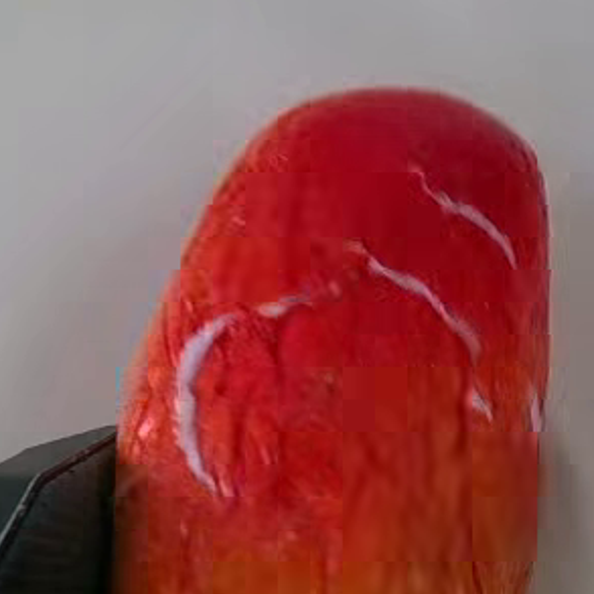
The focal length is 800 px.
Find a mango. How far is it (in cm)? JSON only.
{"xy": [343, 501], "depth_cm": 7.3}
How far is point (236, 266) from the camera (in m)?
0.084
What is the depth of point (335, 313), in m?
0.080
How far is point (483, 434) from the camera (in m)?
0.080
